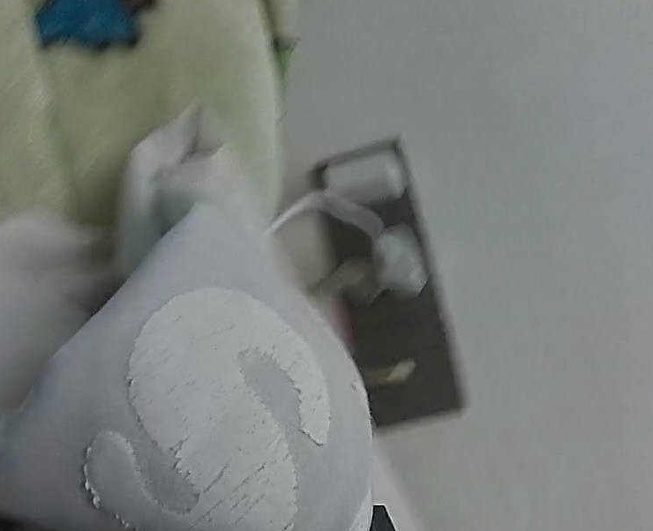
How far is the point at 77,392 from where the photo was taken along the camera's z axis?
0.110m

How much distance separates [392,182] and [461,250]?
0.270 feet

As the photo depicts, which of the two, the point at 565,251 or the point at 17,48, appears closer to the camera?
the point at 17,48

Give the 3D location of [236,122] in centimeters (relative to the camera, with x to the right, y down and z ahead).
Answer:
(-4.3, -7.0, 31.1)

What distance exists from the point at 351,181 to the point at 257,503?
1.542 ft

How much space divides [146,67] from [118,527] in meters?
0.210

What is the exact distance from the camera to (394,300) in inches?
21.32

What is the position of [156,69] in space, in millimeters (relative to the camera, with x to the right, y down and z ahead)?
(-72, -87, 270)

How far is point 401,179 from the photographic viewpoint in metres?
0.575

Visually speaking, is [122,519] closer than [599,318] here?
Yes

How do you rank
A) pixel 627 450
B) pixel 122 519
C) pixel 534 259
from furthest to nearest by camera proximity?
pixel 534 259, pixel 627 450, pixel 122 519

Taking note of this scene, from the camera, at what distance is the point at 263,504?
10.8 centimetres

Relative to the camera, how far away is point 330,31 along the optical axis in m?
0.664

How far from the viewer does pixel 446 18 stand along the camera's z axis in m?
0.626

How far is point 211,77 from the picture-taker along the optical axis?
0.299 m

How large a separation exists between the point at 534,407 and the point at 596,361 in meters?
0.062

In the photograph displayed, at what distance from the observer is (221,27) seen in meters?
0.311
